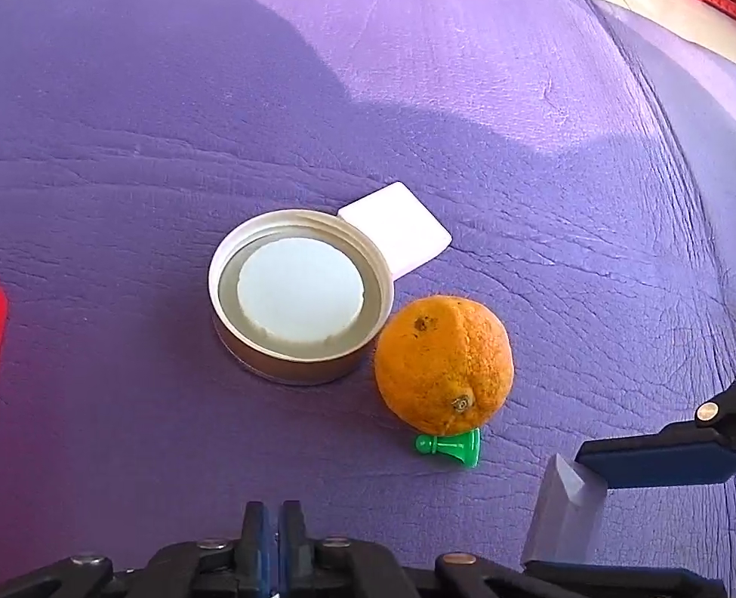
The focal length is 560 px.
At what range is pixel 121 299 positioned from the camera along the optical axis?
9.25 inches

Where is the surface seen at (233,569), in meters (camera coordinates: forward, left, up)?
(0.101, 0.026, -0.054)

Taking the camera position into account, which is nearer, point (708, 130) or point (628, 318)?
point (628, 318)

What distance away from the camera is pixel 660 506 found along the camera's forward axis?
0.232 metres

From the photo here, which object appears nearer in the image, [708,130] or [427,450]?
[427,450]

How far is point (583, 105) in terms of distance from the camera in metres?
0.400

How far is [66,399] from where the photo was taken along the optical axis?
0.671 ft

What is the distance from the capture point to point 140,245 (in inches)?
9.95

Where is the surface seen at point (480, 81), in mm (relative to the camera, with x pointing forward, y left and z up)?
(384, -85, 157)

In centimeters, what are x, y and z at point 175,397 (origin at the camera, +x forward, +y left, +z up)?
(21.5, 7.7, -3.9)

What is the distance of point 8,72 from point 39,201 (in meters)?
0.149

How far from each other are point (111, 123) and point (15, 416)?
0.604 feet

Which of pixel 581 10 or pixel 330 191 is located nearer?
pixel 330 191

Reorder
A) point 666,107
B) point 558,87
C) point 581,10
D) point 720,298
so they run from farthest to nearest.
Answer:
point 581,10 → point 666,107 → point 558,87 → point 720,298

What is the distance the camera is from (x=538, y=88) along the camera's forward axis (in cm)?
39.8

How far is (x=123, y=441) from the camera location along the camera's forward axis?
20.1cm

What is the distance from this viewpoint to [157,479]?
0.196 m

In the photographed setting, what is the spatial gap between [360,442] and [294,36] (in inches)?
11.63

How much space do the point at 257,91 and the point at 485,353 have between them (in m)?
0.227

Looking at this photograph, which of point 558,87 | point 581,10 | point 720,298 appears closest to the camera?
point 720,298

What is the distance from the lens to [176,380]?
0.220 meters

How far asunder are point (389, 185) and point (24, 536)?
0.231 m

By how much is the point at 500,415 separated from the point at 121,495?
0.161 meters
